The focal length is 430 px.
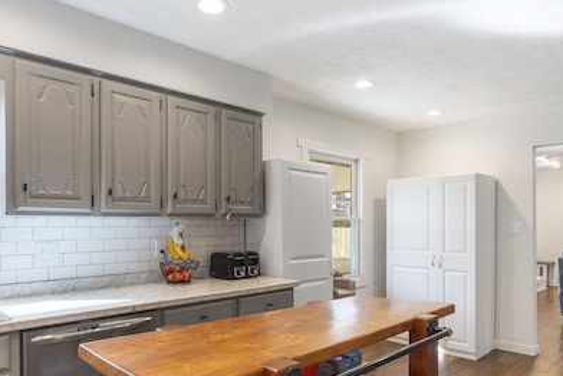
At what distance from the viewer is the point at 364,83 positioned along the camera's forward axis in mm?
3731

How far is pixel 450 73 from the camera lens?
3.47 metres

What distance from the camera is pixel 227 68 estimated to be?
3.29m

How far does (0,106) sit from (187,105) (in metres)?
1.07

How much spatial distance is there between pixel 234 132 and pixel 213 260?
98cm

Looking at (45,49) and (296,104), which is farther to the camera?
(296,104)

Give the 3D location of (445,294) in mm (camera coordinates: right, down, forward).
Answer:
(1690, 1104, 4280)

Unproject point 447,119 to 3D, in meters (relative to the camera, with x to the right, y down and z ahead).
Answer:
(1.88, -0.75, 4.88)

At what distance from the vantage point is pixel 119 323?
7.02 feet

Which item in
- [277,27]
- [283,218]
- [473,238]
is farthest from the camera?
[473,238]

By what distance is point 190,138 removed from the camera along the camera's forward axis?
300cm

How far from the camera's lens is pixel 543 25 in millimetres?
2660

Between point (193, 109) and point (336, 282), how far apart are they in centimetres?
248

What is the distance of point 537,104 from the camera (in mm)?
4246

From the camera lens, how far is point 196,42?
2.98 meters

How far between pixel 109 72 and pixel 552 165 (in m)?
8.54

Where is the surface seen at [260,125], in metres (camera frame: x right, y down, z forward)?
(-0.16, -0.49, 3.51)

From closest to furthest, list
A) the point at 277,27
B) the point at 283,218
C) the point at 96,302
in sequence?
the point at 96,302 < the point at 277,27 < the point at 283,218

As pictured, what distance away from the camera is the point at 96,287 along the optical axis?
9.04ft

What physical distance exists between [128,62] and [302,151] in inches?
78.1

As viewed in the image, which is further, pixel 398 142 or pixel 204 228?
pixel 398 142

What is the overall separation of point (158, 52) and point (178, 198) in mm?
948

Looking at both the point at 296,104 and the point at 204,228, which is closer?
the point at 204,228
